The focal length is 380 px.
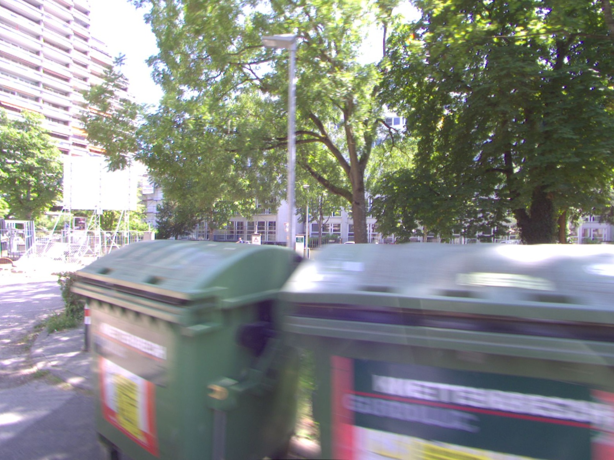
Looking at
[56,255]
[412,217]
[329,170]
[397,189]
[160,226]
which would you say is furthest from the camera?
[160,226]

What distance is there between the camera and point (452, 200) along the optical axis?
16.1 m

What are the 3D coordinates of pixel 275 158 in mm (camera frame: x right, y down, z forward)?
(-1153, -2527, 13877)

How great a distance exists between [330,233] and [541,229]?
4322cm

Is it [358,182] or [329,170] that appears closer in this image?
[358,182]

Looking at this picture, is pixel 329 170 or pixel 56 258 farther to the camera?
pixel 56 258

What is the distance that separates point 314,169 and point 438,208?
216 inches

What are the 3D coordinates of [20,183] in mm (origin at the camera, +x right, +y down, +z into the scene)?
(-22532, -3532, 29207)

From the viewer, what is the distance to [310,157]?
47.6ft

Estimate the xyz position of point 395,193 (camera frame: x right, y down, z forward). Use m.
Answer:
(4.03, -1.60, 17.27)

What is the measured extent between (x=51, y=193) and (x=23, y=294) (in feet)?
74.9

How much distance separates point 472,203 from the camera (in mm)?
13679

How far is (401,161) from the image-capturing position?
20.3 meters

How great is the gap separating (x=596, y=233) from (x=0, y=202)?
286 ft

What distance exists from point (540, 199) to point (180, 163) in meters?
13.3

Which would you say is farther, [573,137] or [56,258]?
[56,258]

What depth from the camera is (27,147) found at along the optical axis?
29.5m

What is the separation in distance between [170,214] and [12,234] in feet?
86.4

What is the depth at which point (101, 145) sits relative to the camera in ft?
32.1

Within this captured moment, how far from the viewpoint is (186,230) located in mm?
53107

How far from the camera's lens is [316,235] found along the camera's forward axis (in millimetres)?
58411

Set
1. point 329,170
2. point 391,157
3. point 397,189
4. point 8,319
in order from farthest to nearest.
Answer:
point 391,157
point 397,189
point 329,170
point 8,319

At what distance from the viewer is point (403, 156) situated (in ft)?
65.4
